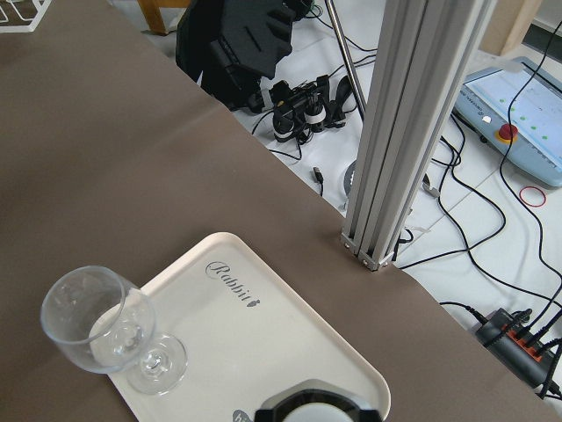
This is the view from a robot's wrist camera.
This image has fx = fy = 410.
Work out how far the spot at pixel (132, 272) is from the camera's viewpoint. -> 545 mm
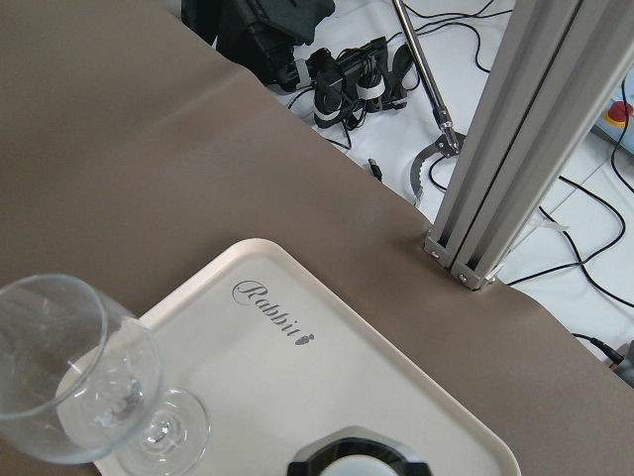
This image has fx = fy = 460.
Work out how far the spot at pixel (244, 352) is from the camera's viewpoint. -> 389 mm
